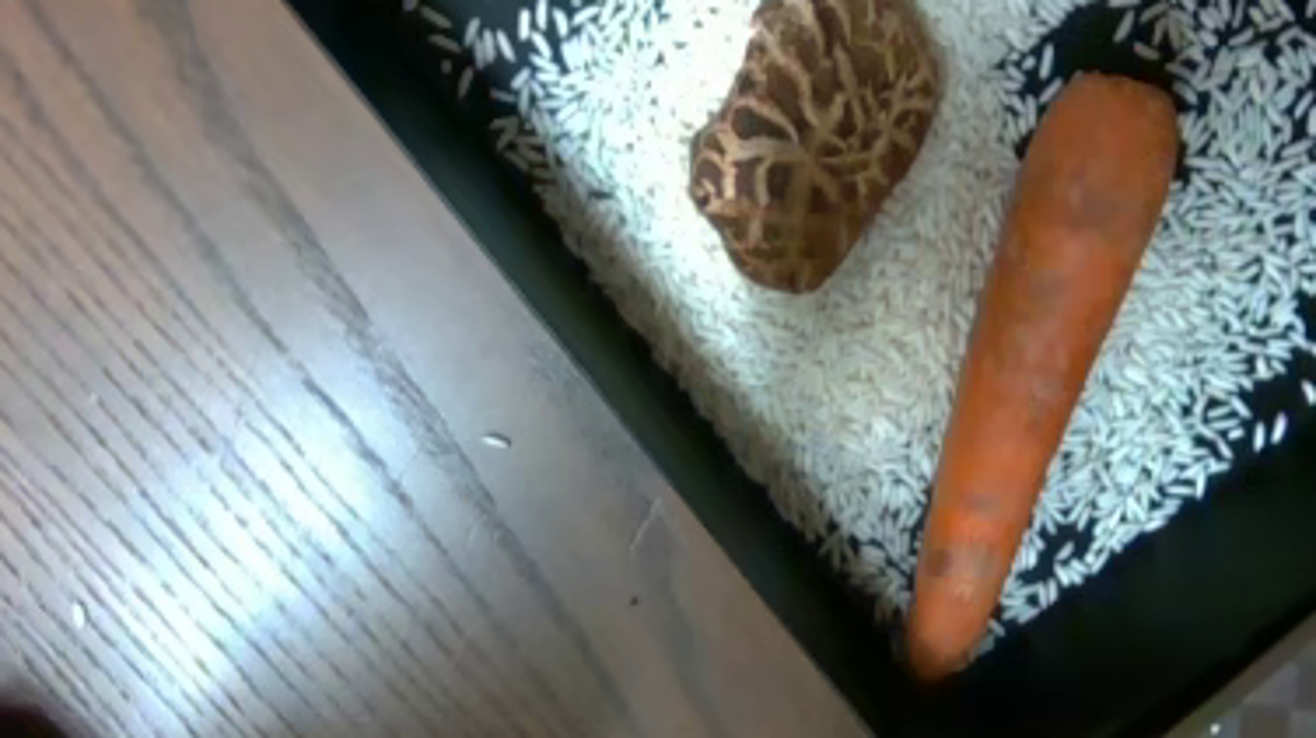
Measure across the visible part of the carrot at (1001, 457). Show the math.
True size ~ 13.5 cm
Edge pixels: (928, 679), (1127, 82)
Apparent size = sqrt((1127 - 928)**2 + (679 - 82)**2) = 629 px
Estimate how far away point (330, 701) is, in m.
0.276
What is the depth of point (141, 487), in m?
0.262
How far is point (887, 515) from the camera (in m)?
0.264
